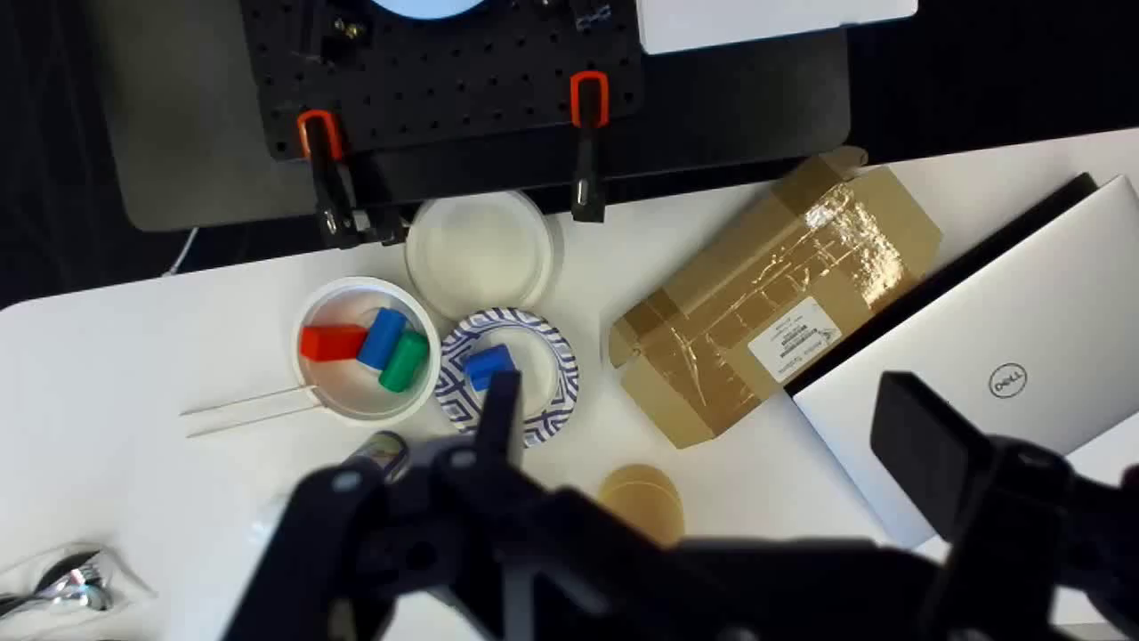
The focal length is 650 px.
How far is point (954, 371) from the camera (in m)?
0.659
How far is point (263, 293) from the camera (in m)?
0.712
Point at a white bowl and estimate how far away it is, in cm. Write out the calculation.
Location: (345, 304)
Opposite edges: (302, 312), (432, 389)
Size in the image = √((432 - 302)² + (389 - 312)²) = 151 px
Physical size ≈ 15.6 cm
Depth = focal length × physical size / size in the image = 650 × 15.6 / 151 = 67.2 cm
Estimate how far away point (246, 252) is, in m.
1.356
